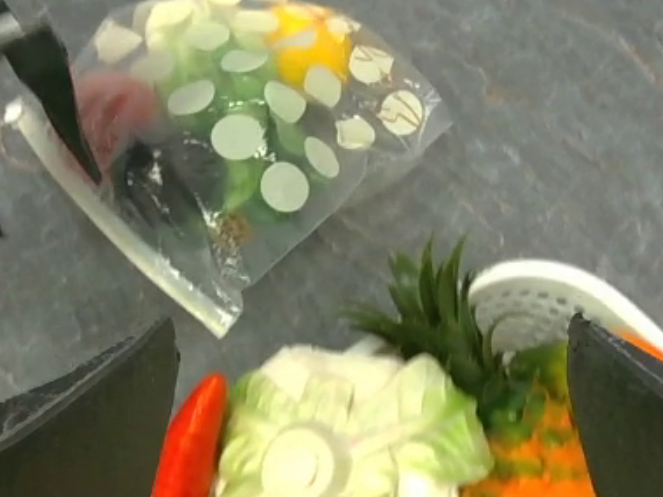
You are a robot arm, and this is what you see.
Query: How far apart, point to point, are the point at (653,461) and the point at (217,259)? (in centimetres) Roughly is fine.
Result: 32 cm
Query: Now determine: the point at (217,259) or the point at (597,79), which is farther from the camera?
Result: The point at (597,79)
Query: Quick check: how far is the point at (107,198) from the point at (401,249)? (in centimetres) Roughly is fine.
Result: 20 cm
